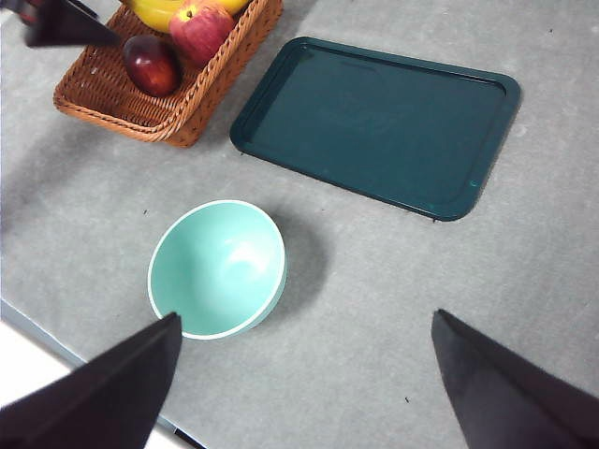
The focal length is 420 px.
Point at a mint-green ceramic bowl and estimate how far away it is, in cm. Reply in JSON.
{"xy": [217, 269], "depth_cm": 39.9}
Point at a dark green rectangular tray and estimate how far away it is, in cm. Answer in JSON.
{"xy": [378, 122], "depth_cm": 42.8}
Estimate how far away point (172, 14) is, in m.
0.491
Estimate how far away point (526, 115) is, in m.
0.394
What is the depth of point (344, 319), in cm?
35.7
